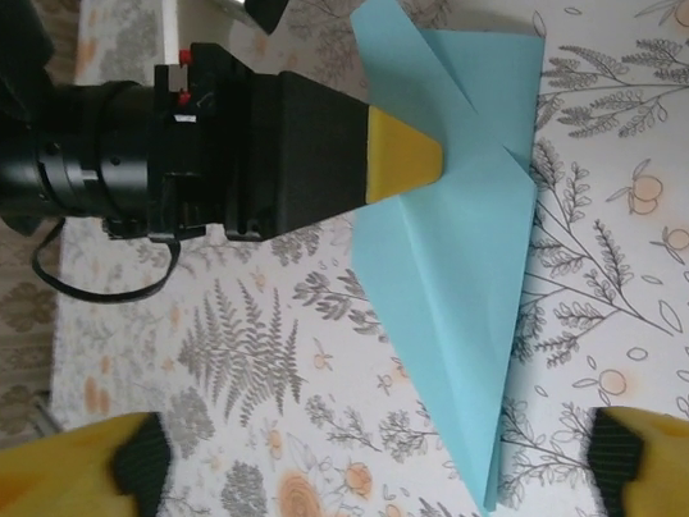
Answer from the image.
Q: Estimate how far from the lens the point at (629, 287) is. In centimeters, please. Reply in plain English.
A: The camera sees the point at (629, 287) at a depth of 17.0 cm.
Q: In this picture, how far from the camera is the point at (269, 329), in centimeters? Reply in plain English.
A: The camera sees the point at (269, 329) at a depth of 32.5 cm.
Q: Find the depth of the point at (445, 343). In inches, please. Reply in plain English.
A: The z-distance from the camera to the point at (445, 343) is 8.6 in.
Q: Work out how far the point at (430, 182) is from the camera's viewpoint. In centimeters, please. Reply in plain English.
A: In this image, the depth of the point at (430, 182) is roughly 20.1 cm.
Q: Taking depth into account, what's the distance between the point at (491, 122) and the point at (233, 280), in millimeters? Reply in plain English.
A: The distance separating the point at (491, 122) and the point at (233, 280) is roughly 218 mm.
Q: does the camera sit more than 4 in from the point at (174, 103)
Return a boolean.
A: true
